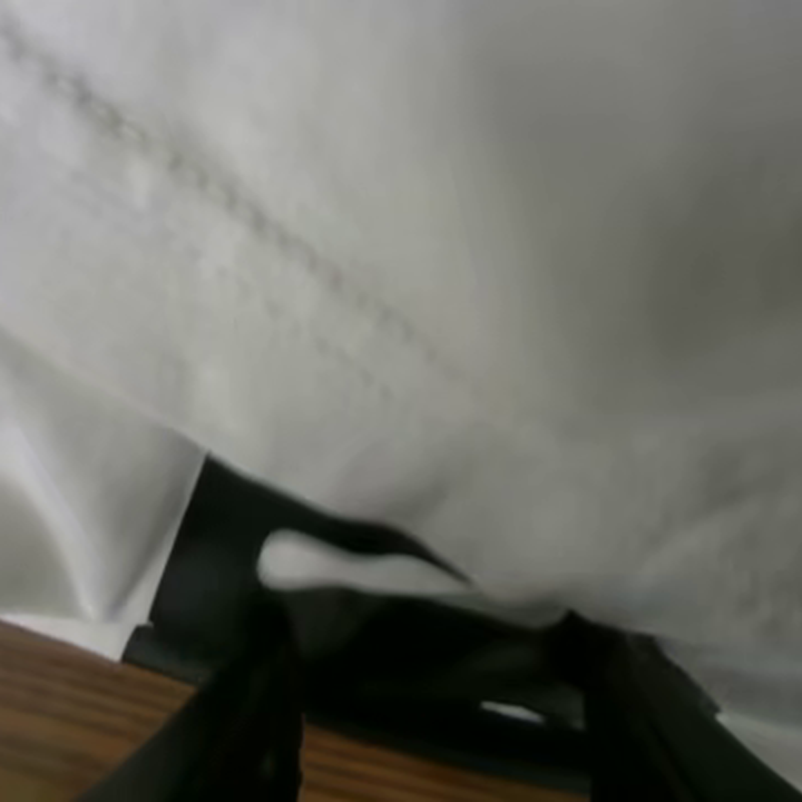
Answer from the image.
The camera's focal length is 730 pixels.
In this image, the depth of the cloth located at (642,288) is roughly 7.4 cm.
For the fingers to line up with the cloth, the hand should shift 2.1 cm right.
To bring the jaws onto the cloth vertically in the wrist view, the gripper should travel 5.0 cm up.
